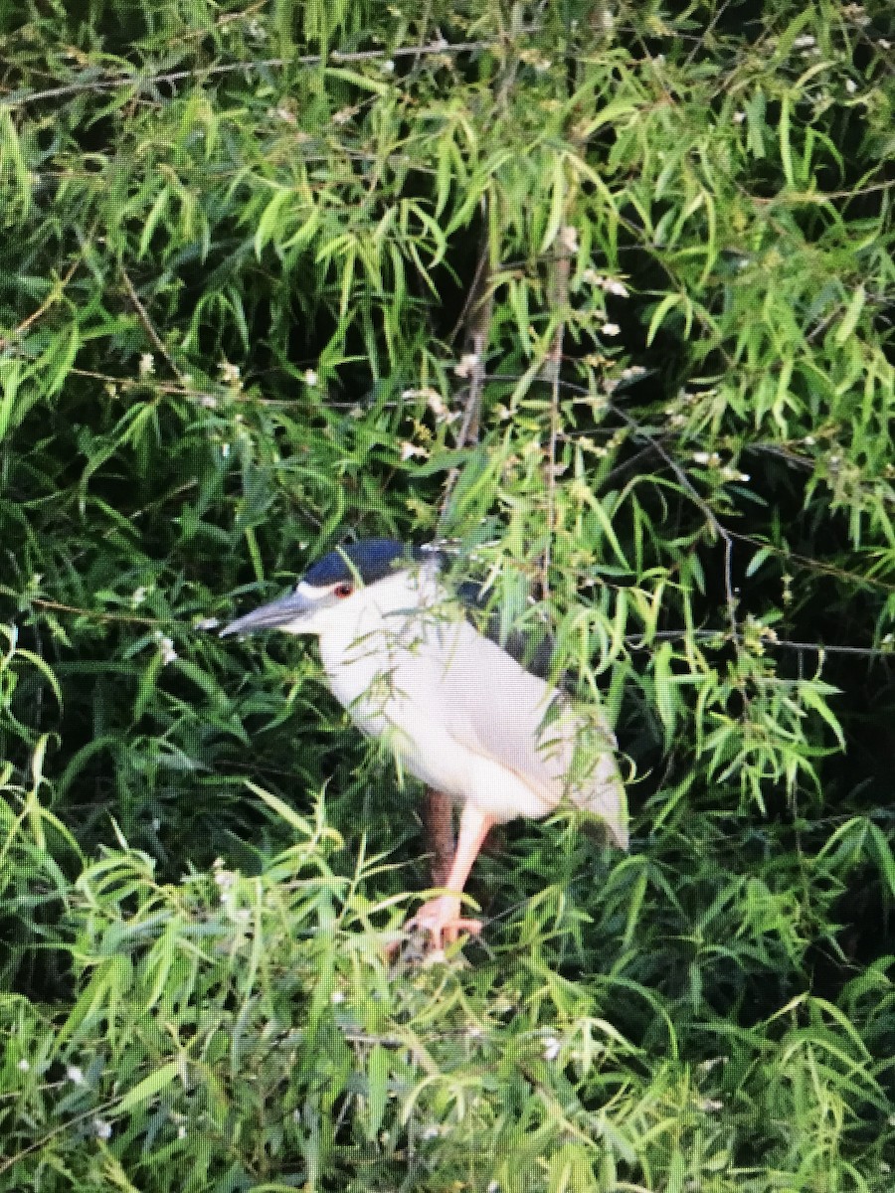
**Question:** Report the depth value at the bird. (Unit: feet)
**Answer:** Approximately 6.4 feet.

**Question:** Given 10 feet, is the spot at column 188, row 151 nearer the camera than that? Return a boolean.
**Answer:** True

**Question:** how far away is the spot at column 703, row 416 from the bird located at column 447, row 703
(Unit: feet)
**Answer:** Approximately 1.1 feet.

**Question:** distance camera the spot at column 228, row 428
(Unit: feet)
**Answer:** Approximately 6.5 feet.

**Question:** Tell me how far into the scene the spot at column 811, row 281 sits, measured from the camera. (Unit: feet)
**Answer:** Approximately 6.4 feet.

